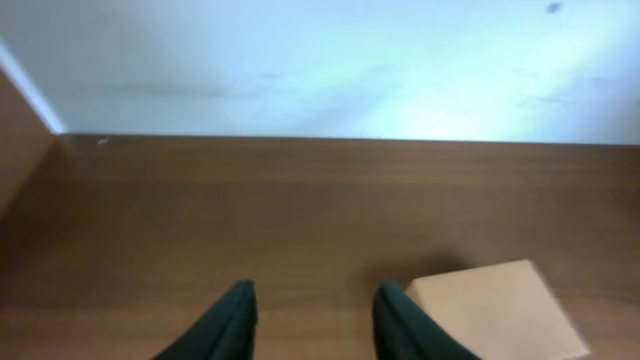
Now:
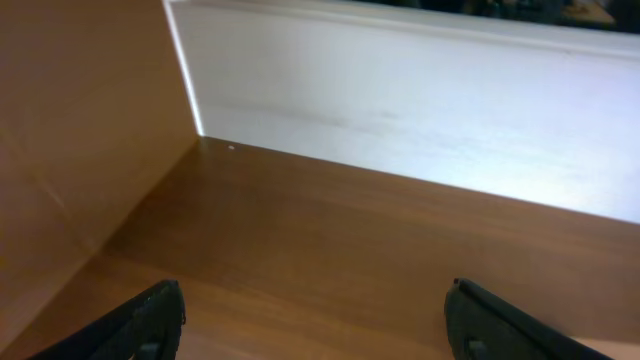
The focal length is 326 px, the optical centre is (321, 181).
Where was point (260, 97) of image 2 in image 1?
[116, 77]
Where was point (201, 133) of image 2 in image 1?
[59, 131]
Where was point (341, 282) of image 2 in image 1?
[251, 266]
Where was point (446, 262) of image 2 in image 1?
[355, 217]
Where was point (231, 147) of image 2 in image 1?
[103, 141]
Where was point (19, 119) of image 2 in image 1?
out of view
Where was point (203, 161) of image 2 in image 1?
[69, 165]
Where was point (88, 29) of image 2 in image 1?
out of view
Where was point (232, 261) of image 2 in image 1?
[124, 276]
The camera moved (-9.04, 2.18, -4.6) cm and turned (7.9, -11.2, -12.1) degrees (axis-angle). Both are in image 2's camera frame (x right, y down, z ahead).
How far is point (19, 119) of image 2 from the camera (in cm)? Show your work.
In image 1: out of view, so can't triangulate
Depth by eye ≈ 46.4 cm
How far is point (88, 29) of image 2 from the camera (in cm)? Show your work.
In image 1: out of view, so can't triangulate
Depth by eye ≈ 54.2 cm
